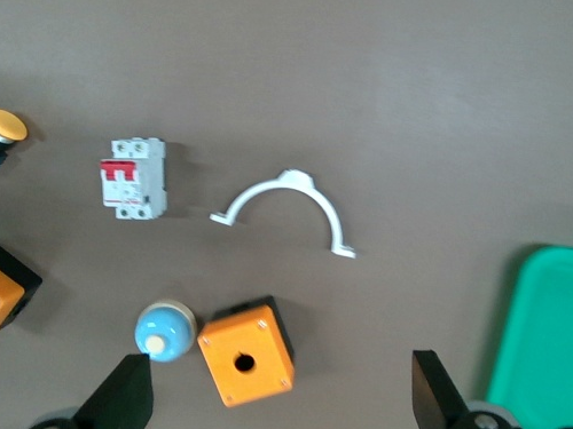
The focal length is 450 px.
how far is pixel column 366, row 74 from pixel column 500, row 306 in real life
28.6 cm

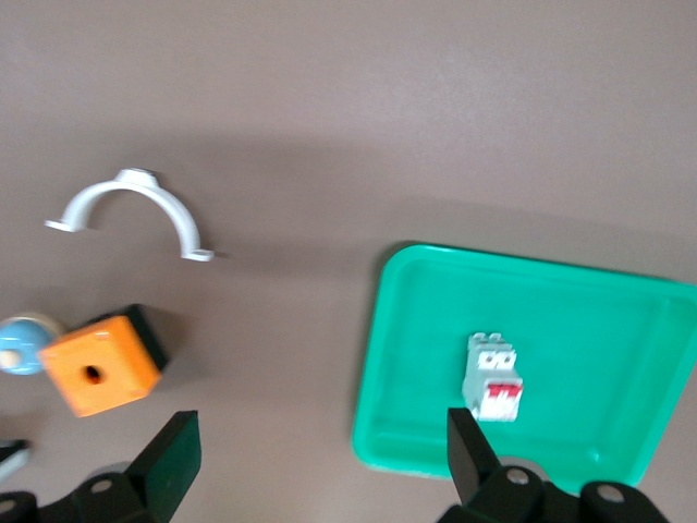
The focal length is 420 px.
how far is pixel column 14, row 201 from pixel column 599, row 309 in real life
60.1 cm

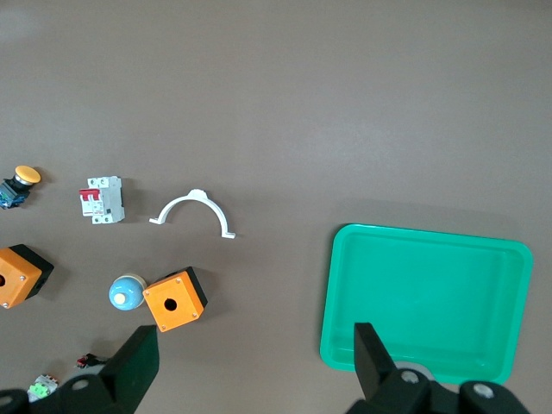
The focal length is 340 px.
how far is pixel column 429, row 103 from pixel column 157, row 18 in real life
47.8 cm

